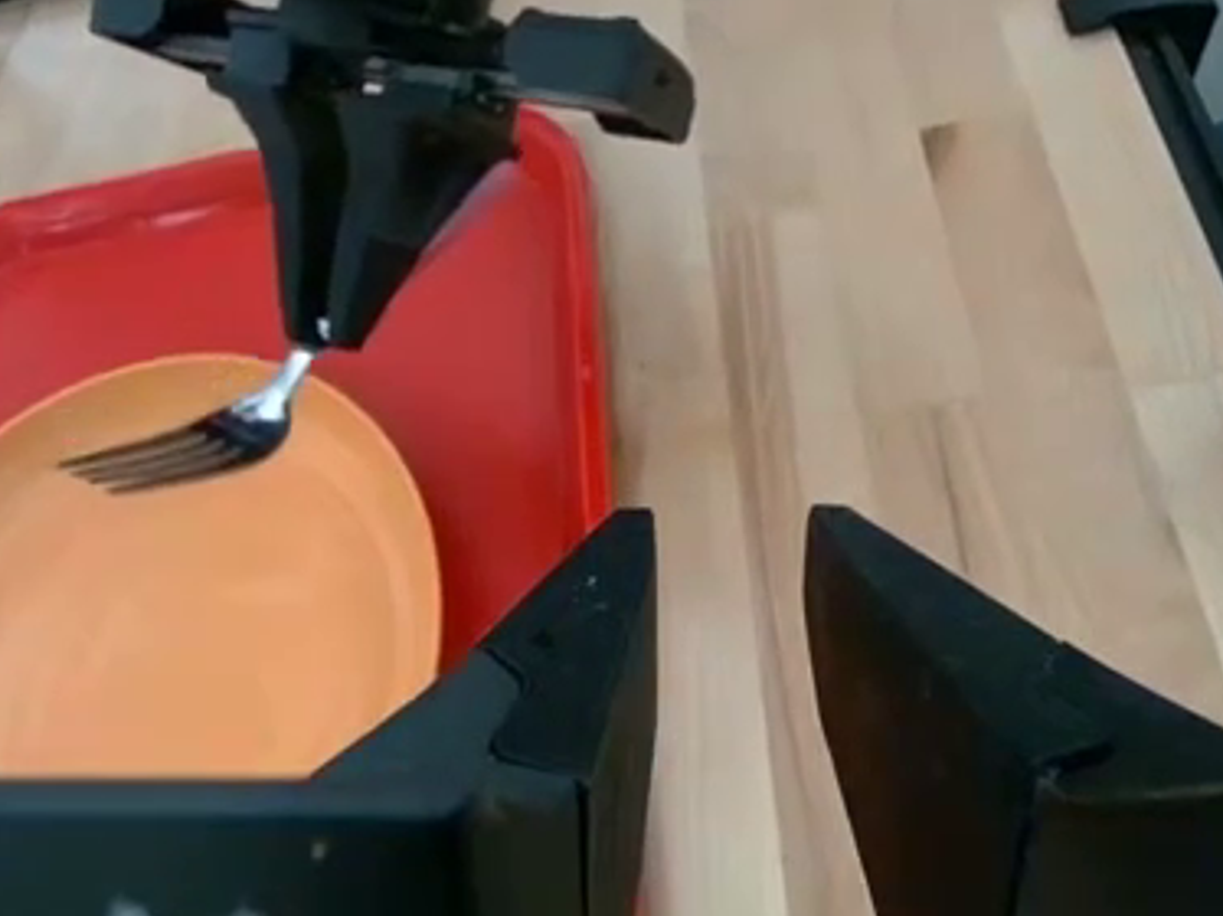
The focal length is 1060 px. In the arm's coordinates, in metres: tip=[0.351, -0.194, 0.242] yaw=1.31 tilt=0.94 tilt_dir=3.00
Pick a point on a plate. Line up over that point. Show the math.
Plate: at (178, 633)
Spot straight below the gripper: (815, 903)
Error right in the image ≈ -0.229 m
Error up in the image ≈ 0.099 m
Image right, in the arm's axes = (cos(yaw), sin(yaw)) = (cos(1.31), sin(1.31)) = (0.258, 0.966)
Image up, in the arm's axes = (-sin(yaw), cos(yaw)) = (-0.966, 0.258)
Move = error right × image right + error up × image up = -0.229 × (0.258, 0.966) + 0.099 × (-0.966, 0.258) = (-0.155, -0.196) m
Target = tip + move = (0.351, -0.194) + (-0.155, -0.196) = (0.196, -0.390) m
Distance to move = √((-0.155)² + (-0.196)²) = 0.250 m
Lined up before moving (within 0.02 m)? 0.250 ≥ 0.02, so no
